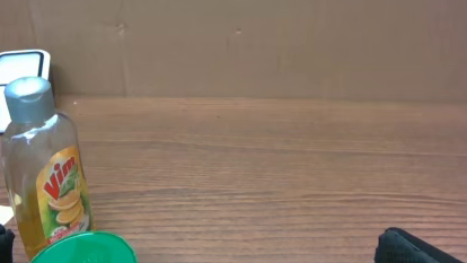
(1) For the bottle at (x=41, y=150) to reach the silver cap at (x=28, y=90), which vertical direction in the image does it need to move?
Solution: Up.
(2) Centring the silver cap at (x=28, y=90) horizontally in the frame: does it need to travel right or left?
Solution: Right.
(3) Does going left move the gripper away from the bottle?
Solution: No.
